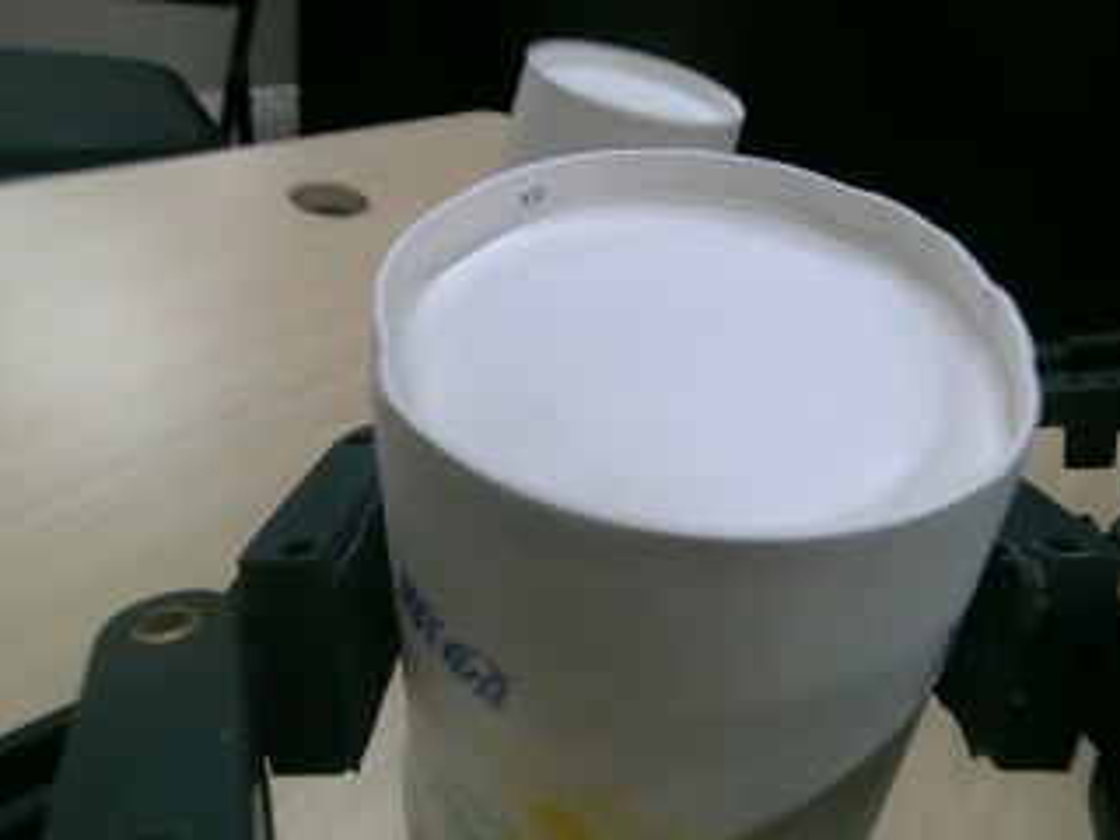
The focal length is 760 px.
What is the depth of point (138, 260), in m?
0.384
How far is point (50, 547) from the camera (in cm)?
25.0
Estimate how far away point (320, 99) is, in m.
1.506
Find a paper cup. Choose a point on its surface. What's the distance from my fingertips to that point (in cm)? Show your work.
Where the fingertips would meet: at (635, 471), depth ≈ 11.4 cm
Paper cup: at (708, 393), depth ≈ 6.9 cm
Forward = object depth − fingertip depth = 6.9 − 11.4 = -4.5 cm
Right of the fingertips ≈ 0.3 cm
Down from the fingertips ≈ -1.0 cm
Distance = √(forward² + right² + down²) = √((-4.5)² + 0.3² + (-1.0)²) = 4.6 cm
